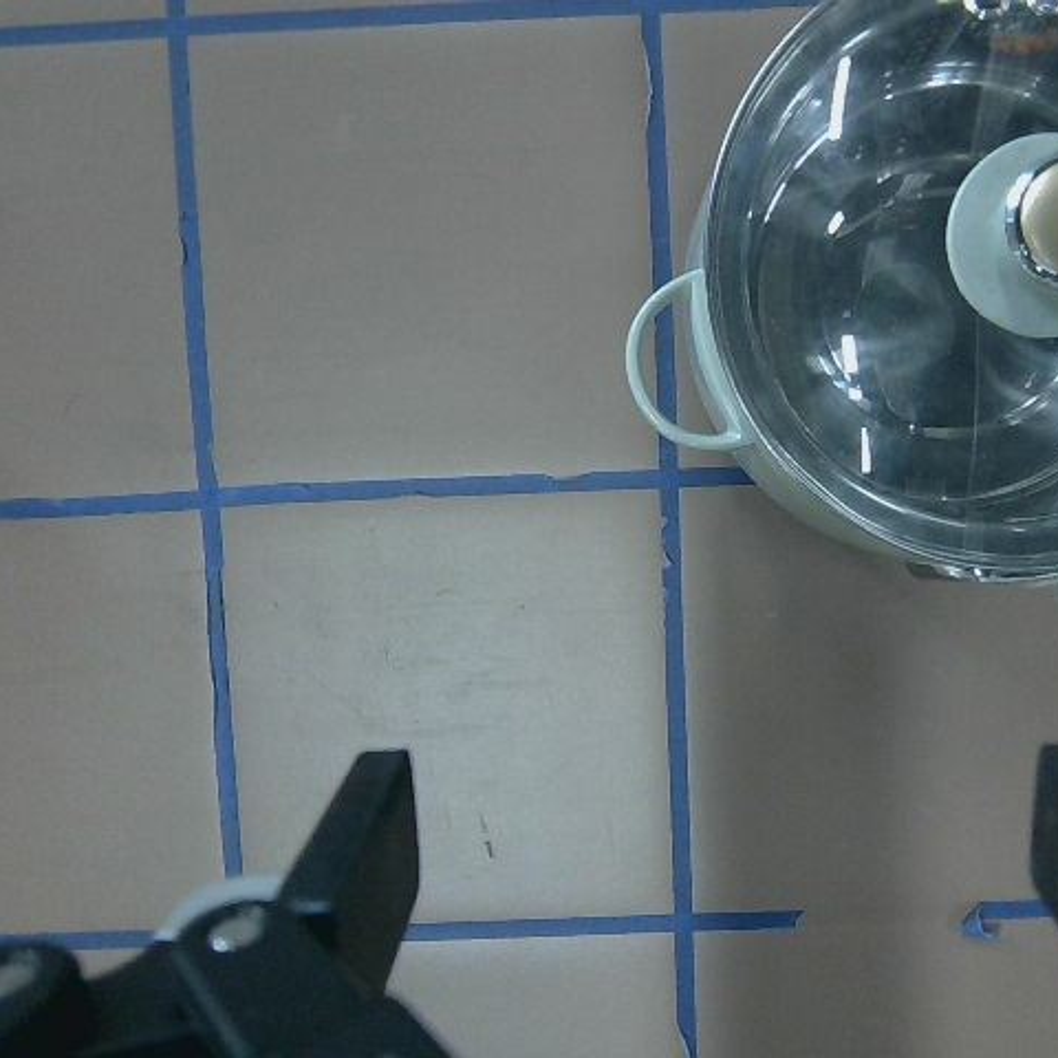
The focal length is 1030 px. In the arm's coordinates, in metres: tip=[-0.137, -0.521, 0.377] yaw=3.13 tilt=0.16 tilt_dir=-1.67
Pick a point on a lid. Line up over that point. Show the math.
Lid: at (1019, 265)
Spot straight below the gripper: (678, 565)
Gap right in the image ≈ 0.111 m
Gap up in the image ≈ 0.114 m
Image right, in the arm's axes = (cos(yaw), sin(yaw)) = (cos(3.13), sin(3.13)) = (-1.000, 0.012)
Image up, in the arm's axes = (-sin(yaw), cos(yaw)) = (-0.012, -1.000)
Move = gap right × image right + gap up × image up = 0.111 × (-1.000, 0.012) + 0.114 × (-0.012, -1.000) = (-0.112, -0.113) m
Target = tip + move = (-0.137, -0.521) + (-0.112, -0.113) = (-0.249, -0.634) m
Length of the move = √((-0.112)² + (-0.113)²) = 0.159 m
Already lined up (within 0.02 m)? 0.159 ≥ 0.02, so no
